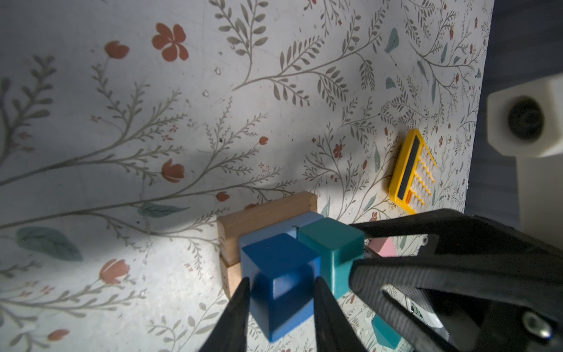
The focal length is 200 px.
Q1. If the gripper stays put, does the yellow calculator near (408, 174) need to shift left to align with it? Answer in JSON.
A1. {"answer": true}

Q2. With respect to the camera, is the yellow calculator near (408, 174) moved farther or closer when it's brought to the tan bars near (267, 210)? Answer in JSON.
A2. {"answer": "closer"}

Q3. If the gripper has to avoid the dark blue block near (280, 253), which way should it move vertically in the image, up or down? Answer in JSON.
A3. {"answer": "down"}

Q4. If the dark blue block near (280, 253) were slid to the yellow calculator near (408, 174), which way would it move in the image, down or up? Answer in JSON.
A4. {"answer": "up"}

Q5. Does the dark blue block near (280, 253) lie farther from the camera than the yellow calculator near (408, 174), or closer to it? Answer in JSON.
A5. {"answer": "closer"}

